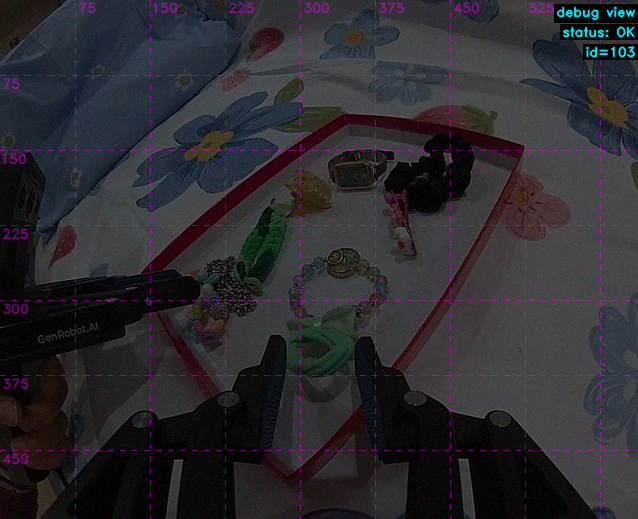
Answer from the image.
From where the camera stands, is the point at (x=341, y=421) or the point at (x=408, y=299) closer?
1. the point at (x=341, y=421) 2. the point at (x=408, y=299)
1.

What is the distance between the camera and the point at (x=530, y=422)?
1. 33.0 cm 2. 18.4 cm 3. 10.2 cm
3.

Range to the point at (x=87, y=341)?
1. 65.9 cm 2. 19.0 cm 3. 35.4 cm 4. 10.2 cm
4.

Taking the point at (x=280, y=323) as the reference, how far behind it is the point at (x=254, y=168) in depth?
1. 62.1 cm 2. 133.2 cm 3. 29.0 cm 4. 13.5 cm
4.

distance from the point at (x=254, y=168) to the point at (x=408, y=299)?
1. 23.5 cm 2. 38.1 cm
1.

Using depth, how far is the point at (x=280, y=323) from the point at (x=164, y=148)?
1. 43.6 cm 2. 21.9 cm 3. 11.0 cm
1.

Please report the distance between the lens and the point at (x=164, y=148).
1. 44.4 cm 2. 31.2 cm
1.

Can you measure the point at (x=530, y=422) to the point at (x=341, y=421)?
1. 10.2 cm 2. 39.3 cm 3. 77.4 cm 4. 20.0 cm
1.

